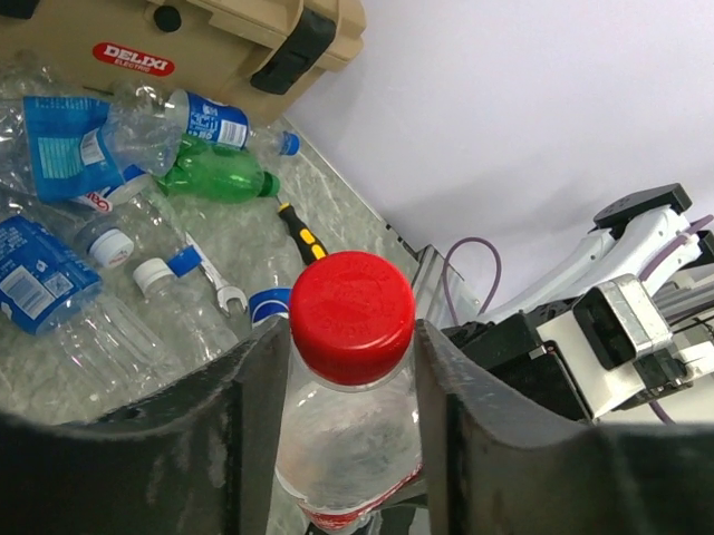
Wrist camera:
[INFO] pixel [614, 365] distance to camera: 26 cm
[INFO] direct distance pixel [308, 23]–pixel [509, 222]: 44 cm
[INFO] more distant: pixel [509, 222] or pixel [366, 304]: Pixel [509, 222]
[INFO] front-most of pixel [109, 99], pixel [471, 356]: Pixel [471, 356]
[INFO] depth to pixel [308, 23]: 49 cm
